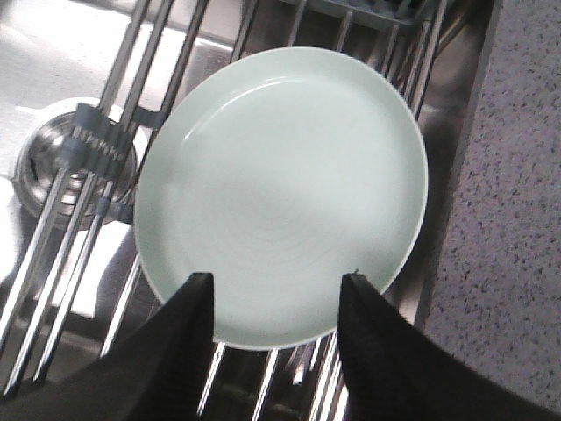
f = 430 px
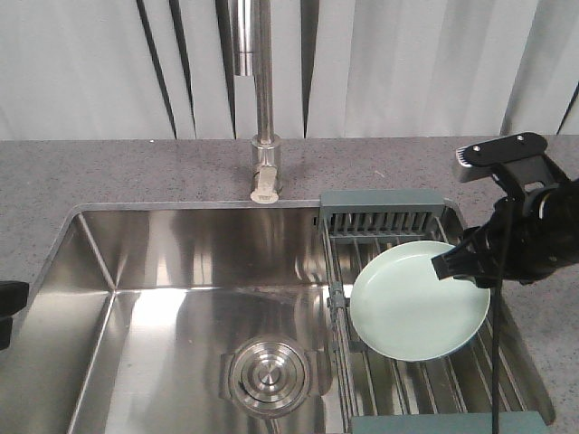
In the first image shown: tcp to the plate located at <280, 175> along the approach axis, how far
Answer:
153 millimetres
